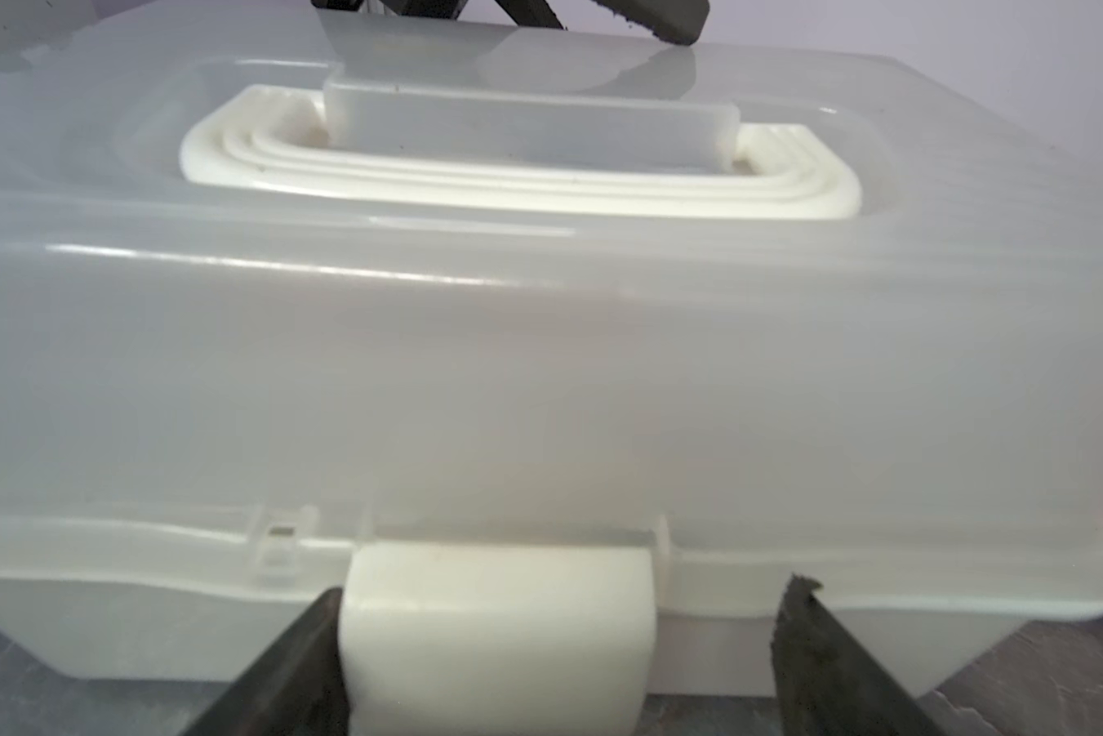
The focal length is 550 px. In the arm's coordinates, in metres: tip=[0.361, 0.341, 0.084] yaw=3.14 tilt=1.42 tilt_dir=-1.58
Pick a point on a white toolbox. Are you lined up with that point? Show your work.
White toolbox: pixel (548, 333)
Spot straight below the gripper: (559, 628)
Offset right in the picture ≈ -0.003 m
Offset up in the picture ≈ 0.016 m
Picture right, in the arm's axes = (cos(yaw), sin(yaw)) = (cos(3.14), sin(3.14)) = (-1.000, 0.002)
Picture up, in the arm's axes = (-sin(yaw), cos(yaw)) = (-0.002, -1.000)
Move = offset right * picture right + offset up * picture up = -0.003 * (-1.000, 0.002) + 0.016 * (-0.002, -1.000) = (0.003, -0.016) m
New position = tip + move = (0.361, 0.341) + (0.003, -0.016) = (0.364, 0.325) m
Distance to move = sqrt(0.003^2 + (-0.016)^2) = 0.016 m
Lined up (within 0.02 m)? 0.016 < 0.02, so yes
